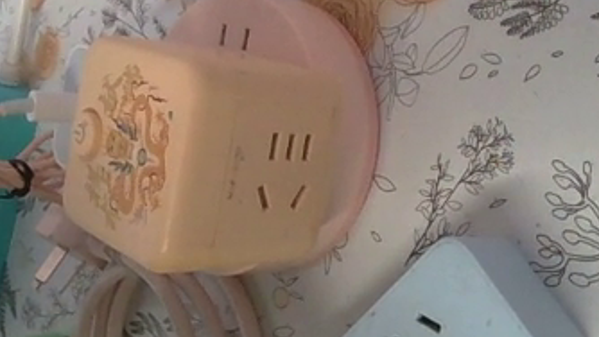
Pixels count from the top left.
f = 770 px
From where the picture was taken, the beige cube socket is about 191 mm away.
A grasp on the beige cube socket requires a jaw opening of about 75 mm.
